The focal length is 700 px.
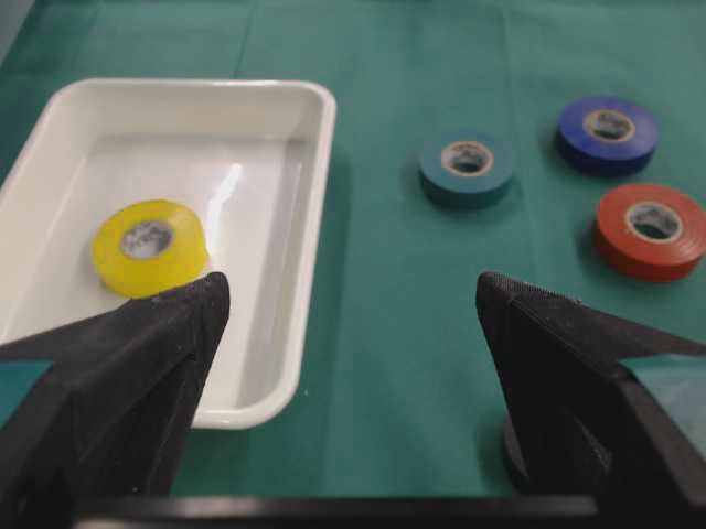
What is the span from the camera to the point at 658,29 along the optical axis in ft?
2.145

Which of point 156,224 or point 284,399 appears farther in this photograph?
point 156,224

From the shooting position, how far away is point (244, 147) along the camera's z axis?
571 millimetres

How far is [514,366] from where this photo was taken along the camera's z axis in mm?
143

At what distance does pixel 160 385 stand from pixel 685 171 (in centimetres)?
50.5

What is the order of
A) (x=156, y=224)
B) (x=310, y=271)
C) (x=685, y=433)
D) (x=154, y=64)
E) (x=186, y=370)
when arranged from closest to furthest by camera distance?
(x=685, y=433) < (x=186, y=370) < (x=310, y=271) < (x=156, y=224) < (x=154, y=64)

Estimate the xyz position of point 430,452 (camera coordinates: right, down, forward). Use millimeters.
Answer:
(50, 110, 399)

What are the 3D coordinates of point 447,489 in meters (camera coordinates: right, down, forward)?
(0.057, 0.127, 0.385)

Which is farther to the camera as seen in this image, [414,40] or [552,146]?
[414,40]

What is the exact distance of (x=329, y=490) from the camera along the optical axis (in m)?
0.388

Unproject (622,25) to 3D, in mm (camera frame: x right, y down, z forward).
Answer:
(264, -221, 660)

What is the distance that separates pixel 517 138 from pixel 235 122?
229 mm

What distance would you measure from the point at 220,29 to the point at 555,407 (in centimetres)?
62.8

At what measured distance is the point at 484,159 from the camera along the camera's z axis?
53.2cm

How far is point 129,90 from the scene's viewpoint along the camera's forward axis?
56.7 cm

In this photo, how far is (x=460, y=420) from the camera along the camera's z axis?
1.347ft

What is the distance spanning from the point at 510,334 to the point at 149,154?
47.9cm

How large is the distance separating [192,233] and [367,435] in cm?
18.5

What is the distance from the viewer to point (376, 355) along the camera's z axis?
1.448 ft

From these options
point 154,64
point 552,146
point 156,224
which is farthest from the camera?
point 154,64

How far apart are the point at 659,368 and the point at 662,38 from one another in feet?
2.101

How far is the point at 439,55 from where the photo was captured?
640 mm

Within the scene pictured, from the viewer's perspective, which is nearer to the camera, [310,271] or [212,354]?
[212,354]
